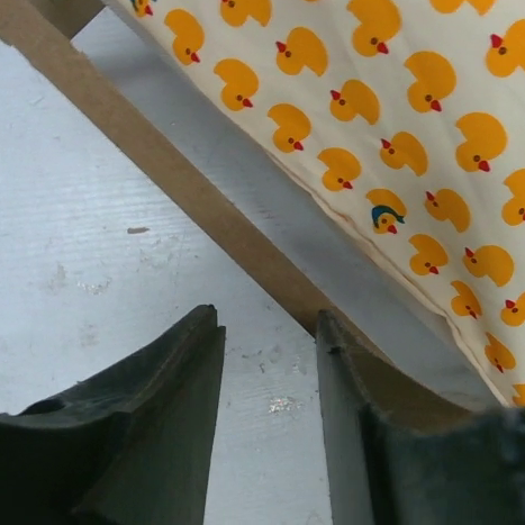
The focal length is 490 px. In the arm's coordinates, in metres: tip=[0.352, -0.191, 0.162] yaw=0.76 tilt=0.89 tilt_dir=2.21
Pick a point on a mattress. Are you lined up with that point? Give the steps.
Mattress: at (512, 128)
Spot straight below the gripper: (240, 286)
Offset right in the picture ≈ 0.064 m
Offset up in the picture ≈ 0.055 m
Picture right, in the arm's axes = (cos(yaw), sin(yaw)) = (cos(0.76), sin(0.76)) = (0.725, 0.689)
Picture up, in the arm's axes = (-sin(yaw), cos(yaw)) = (-0.689, 0.725)
Move = offset right × picture right + offset up × picture up = 0.064 × (0.725, 0.689) + 0.055 × (-0.689, 0.725) = (0.009, 0.084) m
Goal = tip + move = (0.352, -0.191) + (0.009, 0.084) = (0.361, -0.107) m
Distance to move = √(0.009² + 0.084²) = 0.084 m
Lined up (within 0.02 m)? 0.084 ≥ 0.02, so no
